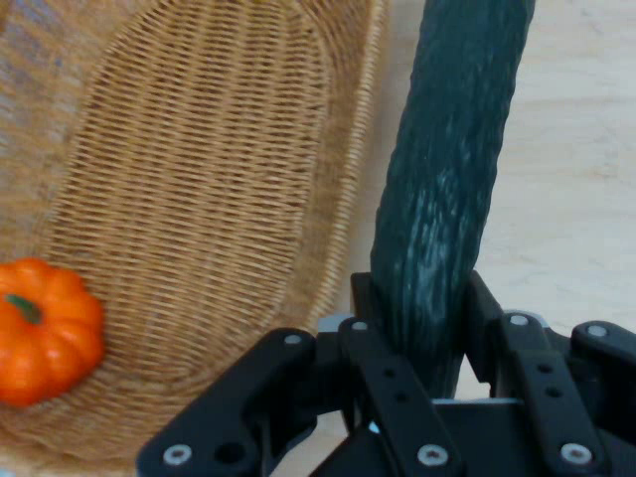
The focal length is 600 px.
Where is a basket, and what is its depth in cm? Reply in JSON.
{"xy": [200, 200], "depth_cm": 37.8}
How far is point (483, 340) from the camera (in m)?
0.157
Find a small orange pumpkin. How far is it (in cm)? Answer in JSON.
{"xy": [45, 327], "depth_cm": 32.9}
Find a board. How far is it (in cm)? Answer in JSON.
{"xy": [575, 179], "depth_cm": 33.3}
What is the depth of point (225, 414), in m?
0.114
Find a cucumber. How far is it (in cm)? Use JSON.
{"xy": [448, 189], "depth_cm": 16.9}
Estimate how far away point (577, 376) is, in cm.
14.2
